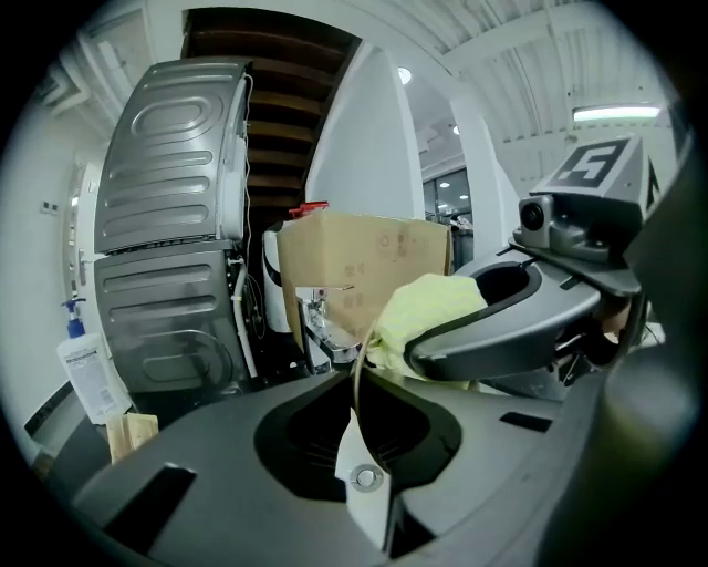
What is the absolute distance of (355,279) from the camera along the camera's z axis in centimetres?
38.4

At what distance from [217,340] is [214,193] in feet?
1.482

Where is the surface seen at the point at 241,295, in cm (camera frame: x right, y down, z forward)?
(-36.4, 3.8, 48.1)

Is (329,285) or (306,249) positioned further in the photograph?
(306,249)

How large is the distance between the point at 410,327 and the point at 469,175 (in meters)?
1.687

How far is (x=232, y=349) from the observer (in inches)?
17.87

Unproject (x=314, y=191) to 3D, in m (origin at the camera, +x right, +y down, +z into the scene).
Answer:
(-0.449, -1.050, 1.729)

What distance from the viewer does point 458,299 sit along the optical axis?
0.082 metres

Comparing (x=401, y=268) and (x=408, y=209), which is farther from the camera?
(x=408, y=209)

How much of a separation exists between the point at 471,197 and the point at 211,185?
1.674 m

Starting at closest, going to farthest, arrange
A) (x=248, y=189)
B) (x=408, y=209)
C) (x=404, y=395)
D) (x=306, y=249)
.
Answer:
(x=404, y=395) < (x=306, y=249) < (x=408, y=209) < (x=248, y=189)

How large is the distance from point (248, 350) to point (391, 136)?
1.231m

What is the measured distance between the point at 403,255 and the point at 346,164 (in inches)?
44.13

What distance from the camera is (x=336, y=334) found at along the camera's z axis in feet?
0.711

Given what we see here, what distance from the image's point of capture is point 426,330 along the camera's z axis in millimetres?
86

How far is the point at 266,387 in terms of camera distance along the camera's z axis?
9.79 inches

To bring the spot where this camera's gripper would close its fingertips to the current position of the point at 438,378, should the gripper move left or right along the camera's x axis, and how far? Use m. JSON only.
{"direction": "right", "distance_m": 0.036}

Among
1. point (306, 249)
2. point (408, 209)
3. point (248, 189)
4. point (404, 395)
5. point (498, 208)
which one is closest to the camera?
point (404, 395)

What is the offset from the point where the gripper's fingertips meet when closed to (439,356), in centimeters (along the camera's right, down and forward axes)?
(3.2, -1.9, -4.0)

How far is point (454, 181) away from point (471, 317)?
19.997 ft

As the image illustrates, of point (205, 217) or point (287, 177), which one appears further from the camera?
point (287, 177)

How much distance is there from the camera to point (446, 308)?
83mm

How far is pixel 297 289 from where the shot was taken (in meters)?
0.273

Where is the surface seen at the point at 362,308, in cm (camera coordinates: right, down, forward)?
(2.0, 6.2, 41.0)

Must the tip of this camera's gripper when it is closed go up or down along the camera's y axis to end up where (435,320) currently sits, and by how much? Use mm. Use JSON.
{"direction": "up", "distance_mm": 33}

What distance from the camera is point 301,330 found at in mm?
275

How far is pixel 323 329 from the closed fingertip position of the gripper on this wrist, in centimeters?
13.9
